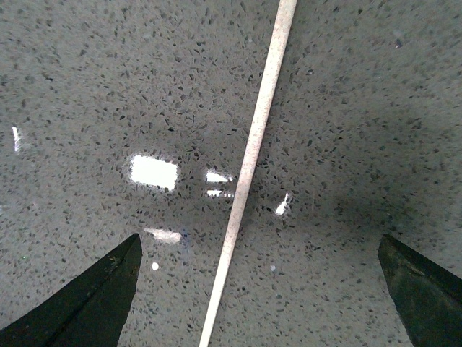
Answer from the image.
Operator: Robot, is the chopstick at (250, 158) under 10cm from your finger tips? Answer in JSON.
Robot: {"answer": true}
